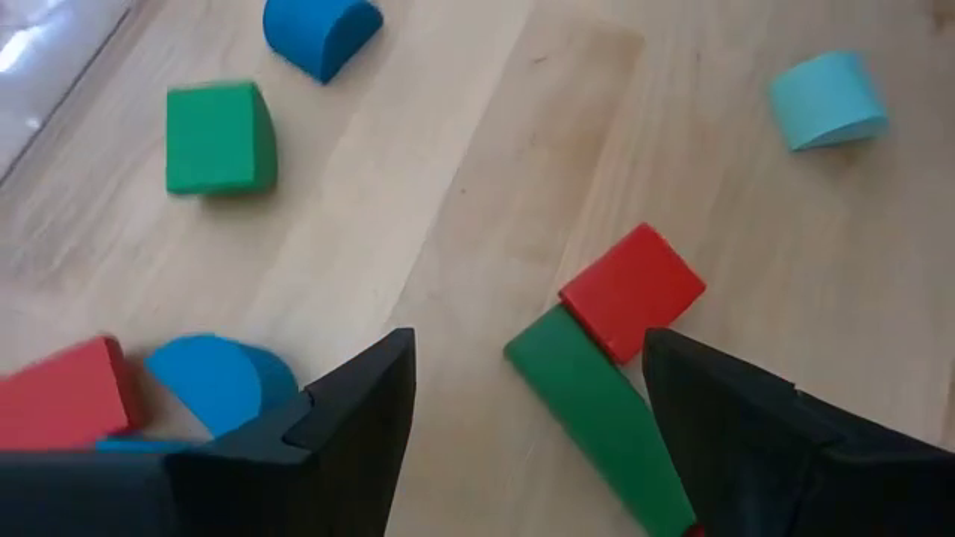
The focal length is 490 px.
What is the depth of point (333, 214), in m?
0.176
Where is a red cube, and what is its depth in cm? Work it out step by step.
Location: (630, 291)
Edge pixels: (588, 332), (675, 252)
Size in pixels = sqrt((675 - 588)^2 + (332 - 252)^2) = 118 px
Physical size ≈ 3.9 cm
Depth = focal length * physical size / size in pixels = 490 * 3.9 / 118 = 16.2 cm
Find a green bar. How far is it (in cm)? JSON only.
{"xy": [591, 410], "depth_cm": 14.7}
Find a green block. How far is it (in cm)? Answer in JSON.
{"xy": [220, 137], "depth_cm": 16.0}
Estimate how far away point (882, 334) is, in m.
0.170
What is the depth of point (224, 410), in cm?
12.9
